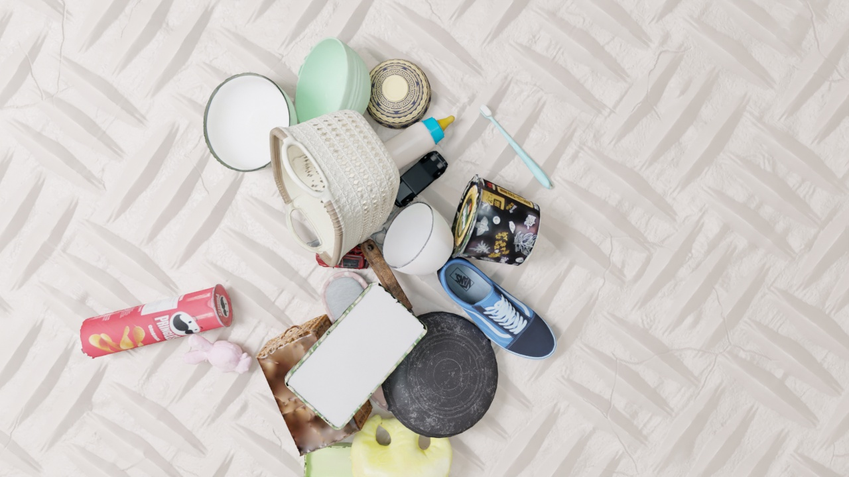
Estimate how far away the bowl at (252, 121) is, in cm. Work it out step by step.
Opposite edges: (248, 72), (248, 172)
True size parallel to the image plane ~ 15.9 cm
Size in the image = 172 - 72 = 100 px
Focal length ~ 610 px
Depth = focal length * true size / size in the image = 610 * 15.9 / 100 = 97.0 cm
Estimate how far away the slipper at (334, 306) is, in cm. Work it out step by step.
Opposite edges: (351, 271), (371, 401)
True size parallel to the image plane ~ 21.8 cm
Size in the image = sqrt((371 - 351)**2 + (401 - 271)**2) = 132 px
Depth = focal length * true size / size in the image = 610 * 21.8 / 132 = 100.7 cm
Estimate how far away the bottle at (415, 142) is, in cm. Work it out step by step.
Opposite edges: (391, 157), (455, 117)
True size parallel to the image plane ~ 12.1 cm
Size in the image = sqrt((455 - 391)**2 + (157 - 117)**2) = 75 px
Depth = focal length * true size / size in the image = 610 * 12.1 / 75 = 98.4 cm
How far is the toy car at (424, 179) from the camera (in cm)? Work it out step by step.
Opposite edges: (395, 204), (445, 160)
True size parallel to the image plane ~ 11.0 cm
Size in the image = sqrt((445 - 395)**2 + (204 - 160)**2) = 67 px
Depth = focal length * true size / size in the image = 610 * 11.0 / 67 = 100.1 cm
